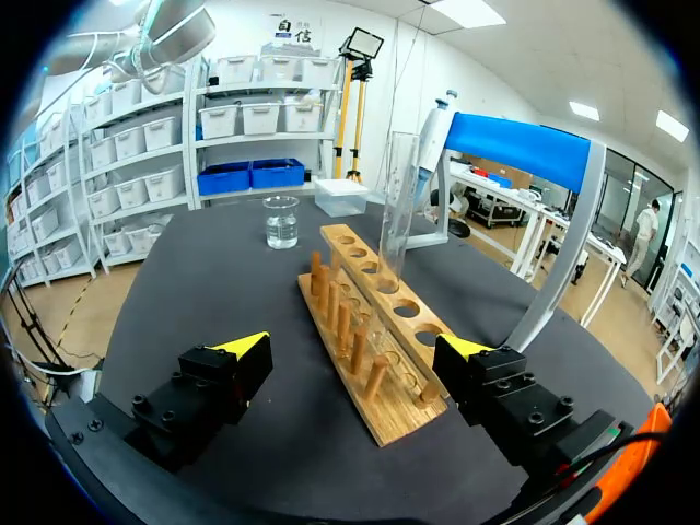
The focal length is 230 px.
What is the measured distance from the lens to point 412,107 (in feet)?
7.675

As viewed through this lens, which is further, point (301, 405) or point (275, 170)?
point (275, 170)

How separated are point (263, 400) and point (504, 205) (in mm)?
3546

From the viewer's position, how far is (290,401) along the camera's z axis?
171mm

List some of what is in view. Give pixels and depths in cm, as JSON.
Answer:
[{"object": "rack", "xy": [399, 421], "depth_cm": 15.0}, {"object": "pipette", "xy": [432, 131], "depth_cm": 29.8}, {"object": "tube", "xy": [396, 208], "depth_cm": 15.8}]

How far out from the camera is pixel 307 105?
54.86 inches

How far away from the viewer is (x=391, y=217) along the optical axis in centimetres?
16.4

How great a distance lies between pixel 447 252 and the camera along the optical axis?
447mm

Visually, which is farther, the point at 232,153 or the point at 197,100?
the point at 232,153

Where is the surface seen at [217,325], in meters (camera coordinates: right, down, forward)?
(-0.167, 0.085, 0.235)

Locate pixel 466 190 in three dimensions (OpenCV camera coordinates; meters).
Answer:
(1.626, -0.934, 2.992)

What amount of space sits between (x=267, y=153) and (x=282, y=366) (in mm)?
2255

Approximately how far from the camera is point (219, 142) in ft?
4.281

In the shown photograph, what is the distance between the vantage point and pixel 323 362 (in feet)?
0.704

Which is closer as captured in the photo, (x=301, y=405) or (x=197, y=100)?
(x=301, y=405)

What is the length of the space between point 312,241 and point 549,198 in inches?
226.32

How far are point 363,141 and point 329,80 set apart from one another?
95.3cm

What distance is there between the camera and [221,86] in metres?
1.106
